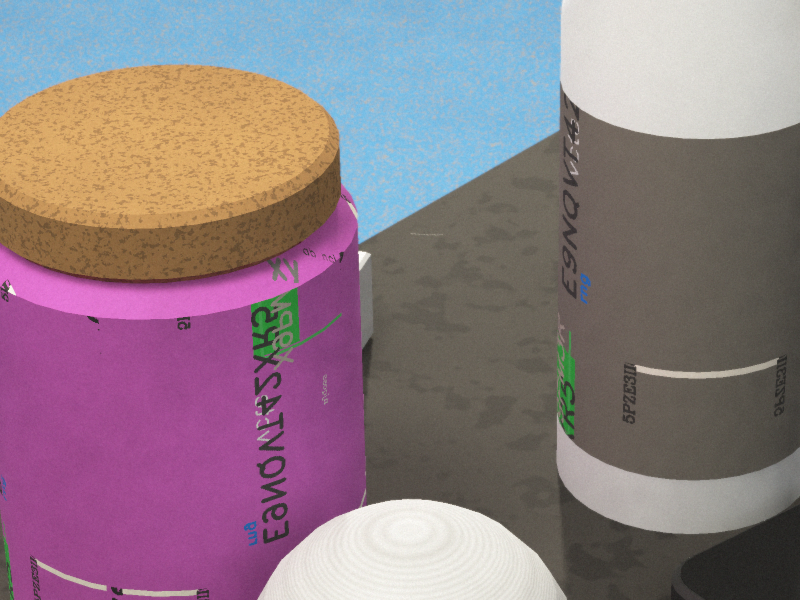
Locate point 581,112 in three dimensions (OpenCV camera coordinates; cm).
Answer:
(4.0, -4.1, 57.7)

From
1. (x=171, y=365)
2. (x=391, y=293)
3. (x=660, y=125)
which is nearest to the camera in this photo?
(x=171, y=365)

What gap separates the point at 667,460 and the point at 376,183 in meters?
1.566

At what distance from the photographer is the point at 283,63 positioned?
7.792 feet

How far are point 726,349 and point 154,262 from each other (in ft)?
0.492

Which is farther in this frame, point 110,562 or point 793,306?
point 793,306

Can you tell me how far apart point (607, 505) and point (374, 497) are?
0.056m

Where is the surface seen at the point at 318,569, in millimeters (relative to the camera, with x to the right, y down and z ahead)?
(-15, 51, 497)

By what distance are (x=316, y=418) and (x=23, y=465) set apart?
0.061 meters

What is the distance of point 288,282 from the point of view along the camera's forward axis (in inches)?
20.18

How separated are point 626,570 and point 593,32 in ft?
0.410

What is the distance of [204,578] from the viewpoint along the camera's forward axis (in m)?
0.534

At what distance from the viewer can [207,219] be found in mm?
499

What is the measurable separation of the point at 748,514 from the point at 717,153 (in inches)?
3.79

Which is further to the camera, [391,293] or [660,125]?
[391,293]

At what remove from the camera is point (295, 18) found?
8.084 feet

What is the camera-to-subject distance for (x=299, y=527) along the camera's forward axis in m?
0.539

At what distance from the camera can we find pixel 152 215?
0.498 meters

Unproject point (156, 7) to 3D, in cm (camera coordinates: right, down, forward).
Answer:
(-23.1, -27.8, 249.4)

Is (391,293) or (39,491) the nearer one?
(39,491)

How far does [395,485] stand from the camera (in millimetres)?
633

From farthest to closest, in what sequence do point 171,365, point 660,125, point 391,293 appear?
point 391,293 → point 660,125 → point 171,365

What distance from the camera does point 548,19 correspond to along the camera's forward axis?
96.44 inches
